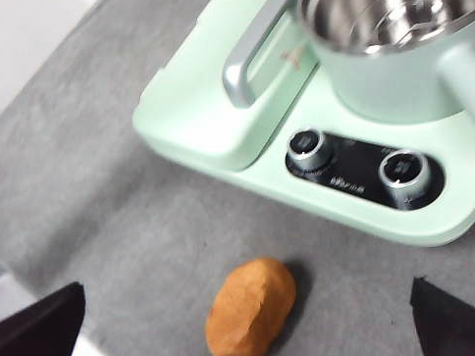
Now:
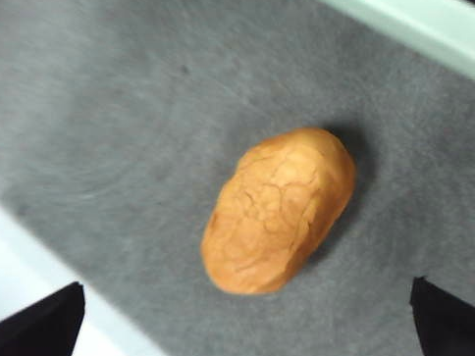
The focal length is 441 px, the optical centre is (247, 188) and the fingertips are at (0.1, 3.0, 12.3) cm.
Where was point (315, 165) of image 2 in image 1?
[262, 271]
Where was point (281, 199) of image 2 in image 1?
[246, 293]
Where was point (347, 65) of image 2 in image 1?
[292, 230]
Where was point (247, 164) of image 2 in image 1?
[229, 279]
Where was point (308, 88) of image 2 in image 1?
[272, 245]
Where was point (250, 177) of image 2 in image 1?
[231, 284]
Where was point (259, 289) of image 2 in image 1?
[235, 349]
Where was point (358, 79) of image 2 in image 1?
[298, 237]
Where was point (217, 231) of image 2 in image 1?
[213, 318]
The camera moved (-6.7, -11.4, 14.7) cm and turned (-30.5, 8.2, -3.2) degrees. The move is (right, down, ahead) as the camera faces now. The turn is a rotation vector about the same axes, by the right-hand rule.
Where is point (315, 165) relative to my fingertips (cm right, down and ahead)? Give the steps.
Same point in image 1: (262, 271)
Lens distortion: small
Without the rotation = (262, 271) rotated by (30.5, -8.2, 3.2) degrees = (198, 27)
Shift in y = 27 - 165 = -138 px
Pixels from centre = 27 - 188 = -161 px
Depth = (focal length * move down - pixels from centre * move ahead) / shift = (441 * (-11.4) - (-161) * 14.7) / (-138) = (-5027.4 - (-2366.7)) / (-138) = -2660.7 / (-138) = 19.3 cm
Right of the camera = (x - centre x) * depth / focal length = (315 - 247) * 19.3 / 441 = 3.0 cm
Down from the camera = (y - centre y) * depth / focal length = (165 - 188) * 19.3 / 441 = -1.0 cm
From the fingertips = (right, down, depth) - fingertips = (3.0, -1.0, 19.3) - (0.1, 3.0, 12.3) = (2.9, -4.0, 7.0) cm
Between the fingers? no
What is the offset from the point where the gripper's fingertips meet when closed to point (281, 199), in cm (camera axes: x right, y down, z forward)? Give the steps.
Same point in image 1: (246, 293)
Lens distortion: small
Without the rotation = (246, 293) rotated by (30.5, -8.2, 3.2) degrees = (181, 50)
Shift in y = 50 - 199 = -149 px
Pixels from centre = 50 - 188 = -138 px
Depth = (focal length * move down - pixels from centre * move ahead) / shift = (441 * (-11.4) - (-138) * 14.7) / (-149) = (-5027.4 - (-2028.6)) / (-149) = -2998.8 / (-149) = 20.1 cm
Right of the camera = (x - centre x) * depth / focal length = (281 - 247) * 20.1 / 441 = 1.5 cm
Down from the camera = (y - centre y) * depth / focal length = (199 - 188) * 20.1 / 441 = 0.5 cm
From the fingertips = (right, down, depth) - fingertips = (1.5, 0.5, 20.1) - (0.1, 3.0, 12.3) = (1.4, -2.5, 7.8) cm
Between the fingers? no
